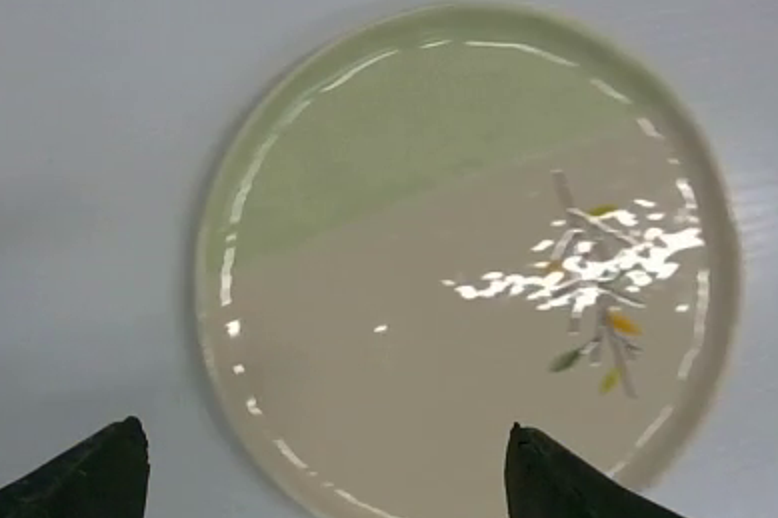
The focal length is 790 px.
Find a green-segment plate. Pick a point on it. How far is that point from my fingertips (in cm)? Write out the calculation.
Where the fingertips would meet: pixel (330, 442), depth ≈ 14.9 cm
Green-segment plate: pixel (467, 235), depth ≈ 30.2 cm
Forward = object depth - fingertip depth = 30.2 - 14.9 = 15.3 cm
Right of the fingertips ≈ 4.6 cm
Down from the fingertips ≈ -6.1 cm
Total distance = √(forward² + right² + down²) = √(15.3² + 4.6² + (-6.1)²) = 17.1 cm
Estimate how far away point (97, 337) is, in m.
0.290
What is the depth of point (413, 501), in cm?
30.8
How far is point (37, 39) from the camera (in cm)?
27.9
